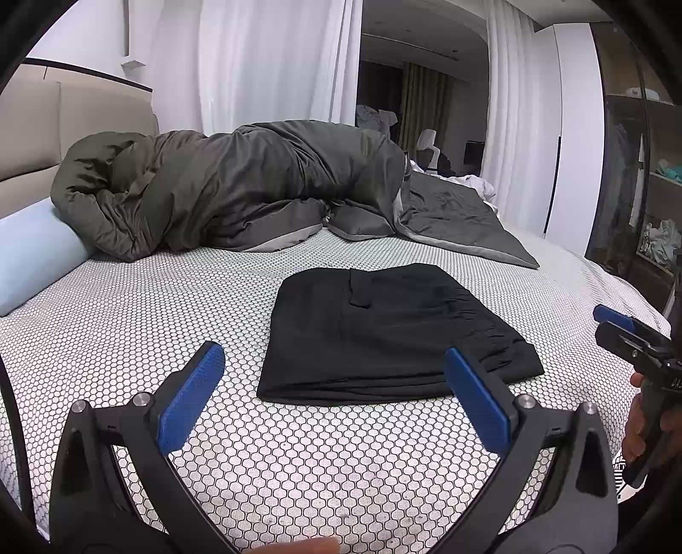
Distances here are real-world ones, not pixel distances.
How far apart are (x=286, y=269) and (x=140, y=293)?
0.309 m

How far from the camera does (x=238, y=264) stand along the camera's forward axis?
561mm

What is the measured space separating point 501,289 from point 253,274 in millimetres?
569

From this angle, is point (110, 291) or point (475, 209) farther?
point (475, 209)

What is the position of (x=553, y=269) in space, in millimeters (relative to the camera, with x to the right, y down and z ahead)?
(763, -5, 701)

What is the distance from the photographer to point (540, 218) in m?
1.929

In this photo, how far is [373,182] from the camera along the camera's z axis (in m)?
0.862

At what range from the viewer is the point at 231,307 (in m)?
0.407

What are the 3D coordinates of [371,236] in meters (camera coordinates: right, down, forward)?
(0.108, -0.107, 0.803)

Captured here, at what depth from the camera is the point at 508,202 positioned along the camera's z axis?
7.005 feet

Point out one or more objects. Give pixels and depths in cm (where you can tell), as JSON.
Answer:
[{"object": "light blue bolster pillow", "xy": [30, 256]}, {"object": "bunched dark grey duvet", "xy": [239, 192], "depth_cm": 61.6}]

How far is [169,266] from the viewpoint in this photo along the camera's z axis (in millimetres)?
506

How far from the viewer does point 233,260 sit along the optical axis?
0.580 m

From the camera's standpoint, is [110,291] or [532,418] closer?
[532,418]

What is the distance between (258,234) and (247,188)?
12.3 centimetres

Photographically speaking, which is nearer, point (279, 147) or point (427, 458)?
point (427, 458)

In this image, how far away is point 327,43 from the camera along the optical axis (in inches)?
50.21

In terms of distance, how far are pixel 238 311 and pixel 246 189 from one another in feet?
1.186
